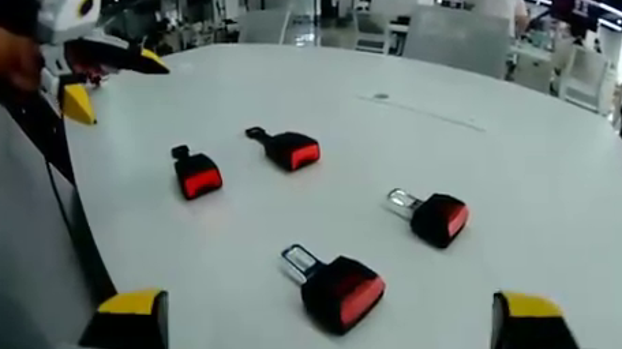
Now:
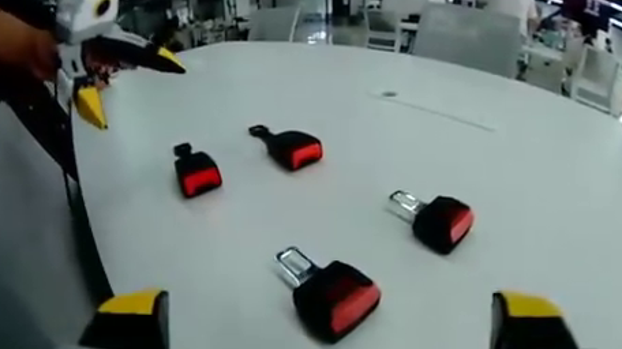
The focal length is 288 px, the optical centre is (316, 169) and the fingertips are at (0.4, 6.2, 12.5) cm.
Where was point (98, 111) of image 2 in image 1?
[87, 107]
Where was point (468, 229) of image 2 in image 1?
[464, 224]
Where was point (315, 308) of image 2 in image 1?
[323, 302]
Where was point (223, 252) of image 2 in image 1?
[226, 252]
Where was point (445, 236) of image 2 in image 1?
[442, 231]
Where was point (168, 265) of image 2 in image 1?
[170, 264]
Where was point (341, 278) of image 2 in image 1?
[347, 273]
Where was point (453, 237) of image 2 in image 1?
[450, 232]
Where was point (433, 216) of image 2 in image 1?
[429, 212]
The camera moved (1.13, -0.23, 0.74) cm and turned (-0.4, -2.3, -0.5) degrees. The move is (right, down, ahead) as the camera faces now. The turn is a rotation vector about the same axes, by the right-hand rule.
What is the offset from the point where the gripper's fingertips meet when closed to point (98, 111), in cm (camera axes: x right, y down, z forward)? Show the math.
Same point in image 1: (87, 107)
Lens distortion: too large to triangulate
Depth by eye ≈ 20.9 cm
Right of the camera ≈ -20.4 cm
Down from the camera ≈ -5.5 cm
From the fingertips = (right, down, depth) − fingertips = (-20.4, -5.5, 20.9) − (0.4, 6.2, 12.5) = (-20.8, -11.7, 8.4) cm
Is that point where the fingertips would close? no
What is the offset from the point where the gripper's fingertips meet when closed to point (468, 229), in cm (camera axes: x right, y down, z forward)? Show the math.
Same point in image 1: (464, 224)
Lens distortion: too large to triangulate
Depth by eye ≈ 23.9 cm
Right of the camera ≈ 14.2 cm
Down from the camera ≈ 5.6 cm
From the fingertips = (right, down, depth) − fingertips = (14.2, 5.6, 23.9) − (0.4, 6.2, 12.5) = (13.8, -0.6, 11.4) cm
Is that point where the fingertips would close? no
